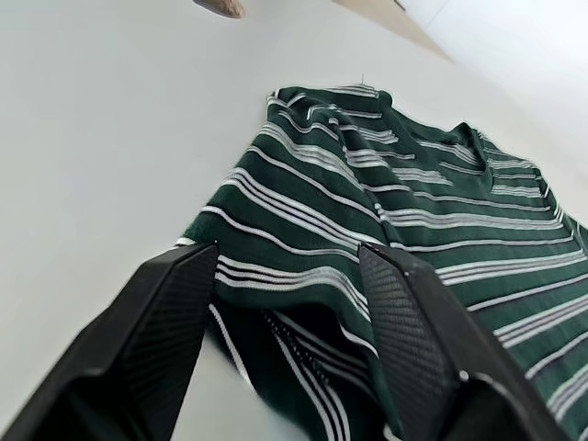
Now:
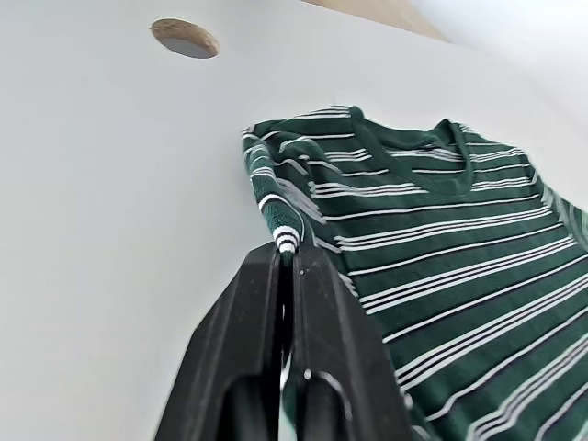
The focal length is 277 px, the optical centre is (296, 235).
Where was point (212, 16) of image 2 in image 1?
out of view
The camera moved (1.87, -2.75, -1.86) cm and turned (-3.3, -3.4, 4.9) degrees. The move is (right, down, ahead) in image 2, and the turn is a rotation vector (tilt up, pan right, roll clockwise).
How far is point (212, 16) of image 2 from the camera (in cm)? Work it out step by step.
Same point in image 1: out of view, so can't triangulate
Depth by eye ≈ 24.8 cm
